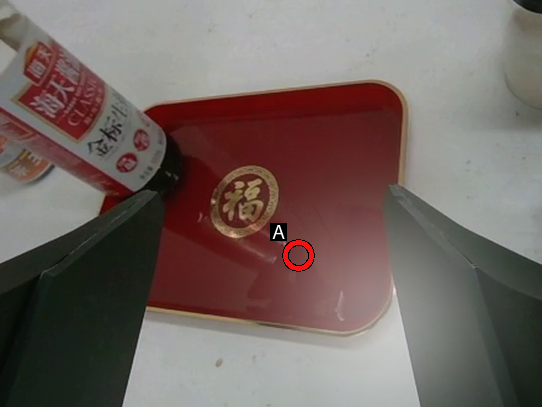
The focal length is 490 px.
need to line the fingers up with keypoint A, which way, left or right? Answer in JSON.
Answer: {"value": "right"}
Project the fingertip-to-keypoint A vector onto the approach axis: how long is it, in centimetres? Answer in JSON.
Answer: {"value_cm": 6.1}
